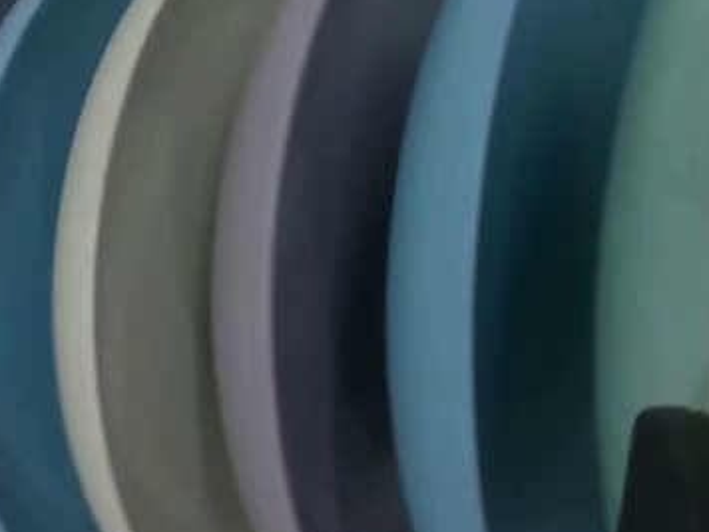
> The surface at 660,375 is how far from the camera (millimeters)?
roughly 190 millimeters
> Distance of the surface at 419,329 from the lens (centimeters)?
roughly 20.5 centimeters
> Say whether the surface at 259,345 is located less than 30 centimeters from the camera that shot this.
yep
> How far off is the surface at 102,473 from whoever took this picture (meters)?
roughly 0.234 meters
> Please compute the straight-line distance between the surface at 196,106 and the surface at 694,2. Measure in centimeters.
roughly 10.0 centimeters
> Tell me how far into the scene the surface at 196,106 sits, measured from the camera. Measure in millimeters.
roughly 247 millimeters
